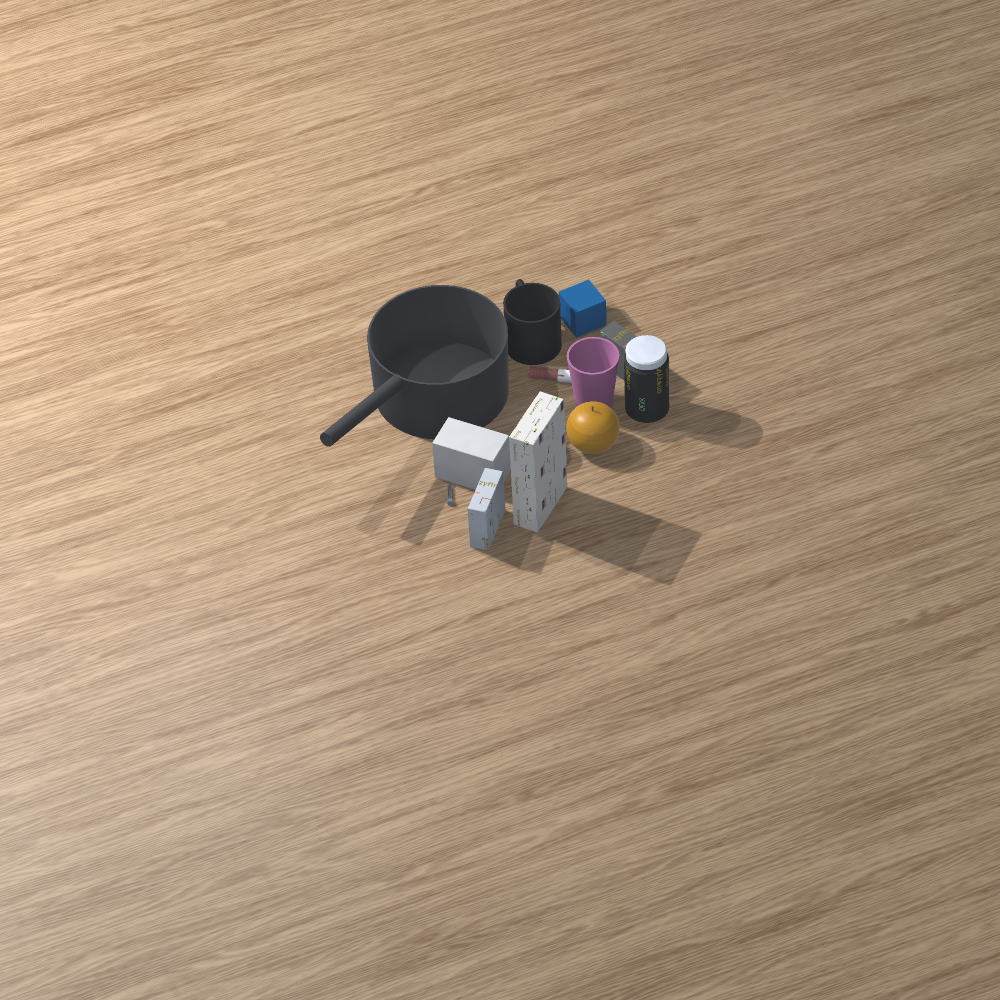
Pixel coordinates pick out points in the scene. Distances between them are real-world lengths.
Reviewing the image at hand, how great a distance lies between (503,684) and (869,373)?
0.769 m

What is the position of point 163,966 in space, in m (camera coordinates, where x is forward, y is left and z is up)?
(4.362, 0.421, -0.584)

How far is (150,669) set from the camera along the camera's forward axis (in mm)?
4688

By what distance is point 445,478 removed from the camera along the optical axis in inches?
192.75

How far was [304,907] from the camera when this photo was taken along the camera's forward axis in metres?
4.414

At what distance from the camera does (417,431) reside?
4.950m

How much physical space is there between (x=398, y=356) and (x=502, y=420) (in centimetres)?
20.0

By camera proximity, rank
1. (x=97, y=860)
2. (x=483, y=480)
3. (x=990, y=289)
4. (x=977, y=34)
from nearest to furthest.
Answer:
(x=97, y=860) → (x=483, y=480) → (x=990, y=289) → (x=977, y=34)

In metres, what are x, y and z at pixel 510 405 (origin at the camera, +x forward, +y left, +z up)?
(4.993, -0.015, 0.135)

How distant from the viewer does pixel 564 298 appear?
5.063 metres

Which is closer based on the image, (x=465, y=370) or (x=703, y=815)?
(x=703, y=815)

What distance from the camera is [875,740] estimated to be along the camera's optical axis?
4558 mm

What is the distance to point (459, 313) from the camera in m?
5.031

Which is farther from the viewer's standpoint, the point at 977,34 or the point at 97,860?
the point at 977,34

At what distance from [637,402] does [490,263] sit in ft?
1.317

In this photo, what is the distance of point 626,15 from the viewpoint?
556.5 centimetres

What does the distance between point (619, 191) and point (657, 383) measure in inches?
19.56
